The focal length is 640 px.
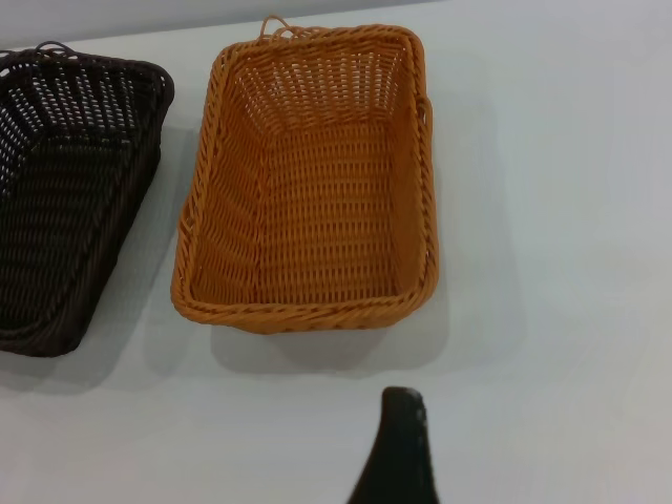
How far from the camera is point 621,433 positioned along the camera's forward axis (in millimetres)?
453

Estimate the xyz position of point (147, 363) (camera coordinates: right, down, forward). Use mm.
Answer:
(-151, 88, 530)

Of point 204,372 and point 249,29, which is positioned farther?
point 249,29

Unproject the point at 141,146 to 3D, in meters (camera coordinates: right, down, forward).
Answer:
(-0.166, -0.098, 0.563)

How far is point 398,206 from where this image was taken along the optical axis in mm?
560

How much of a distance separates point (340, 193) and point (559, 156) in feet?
0.656

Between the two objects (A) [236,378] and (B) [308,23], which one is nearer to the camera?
(A) [236,378]

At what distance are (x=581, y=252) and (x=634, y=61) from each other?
0.231 metres

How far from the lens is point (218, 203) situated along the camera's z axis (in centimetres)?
53.0

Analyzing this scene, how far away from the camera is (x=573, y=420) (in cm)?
46.1

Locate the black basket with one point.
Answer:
(68, 201)

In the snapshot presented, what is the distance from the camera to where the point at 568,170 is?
0.573 metres

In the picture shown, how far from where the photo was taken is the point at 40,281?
1.909ft

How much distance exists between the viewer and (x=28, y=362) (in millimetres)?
547

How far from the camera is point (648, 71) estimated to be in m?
0.619

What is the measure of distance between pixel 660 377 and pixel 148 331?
40.3cm

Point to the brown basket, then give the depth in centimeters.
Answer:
(315, 180), 59.9 centimeters

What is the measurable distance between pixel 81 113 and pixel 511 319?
18.37 inches
